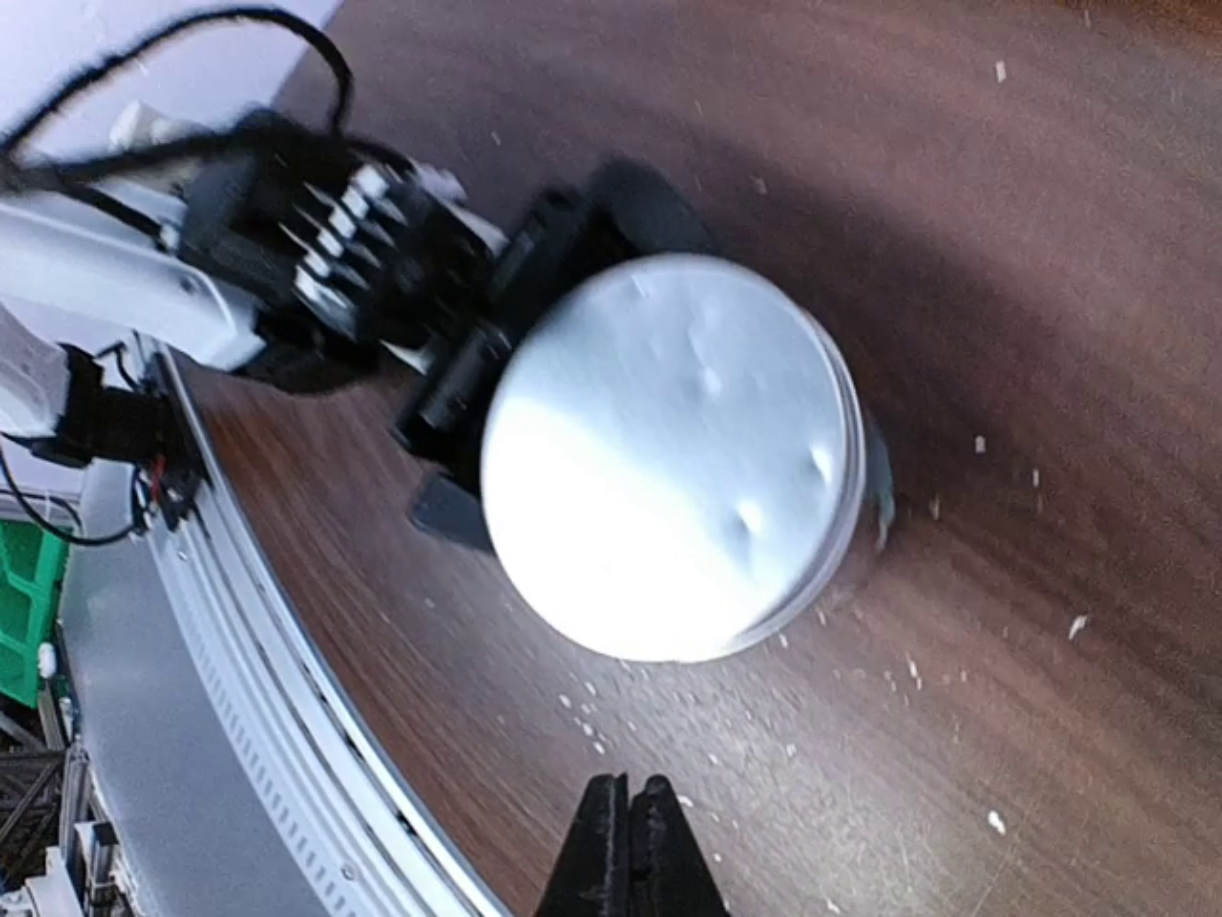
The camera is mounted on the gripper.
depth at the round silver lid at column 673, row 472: 12 cm.
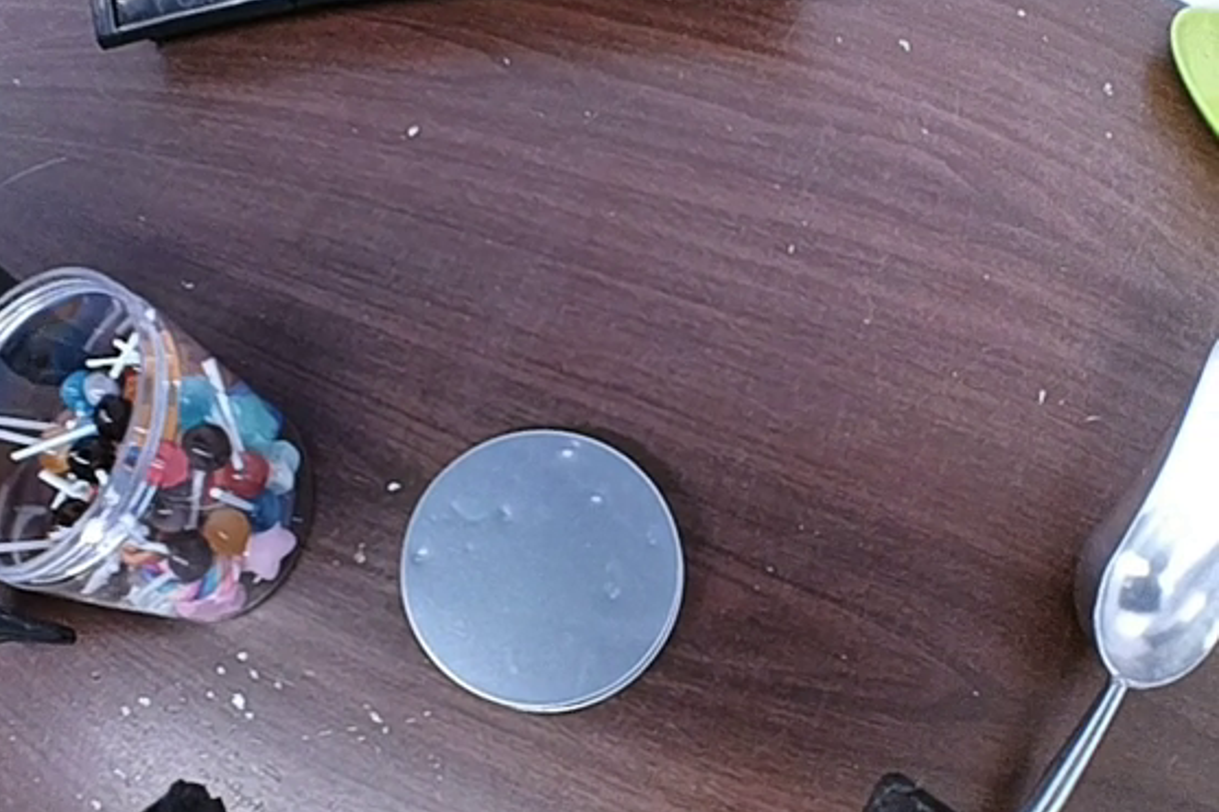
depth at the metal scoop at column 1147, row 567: 16 cm.
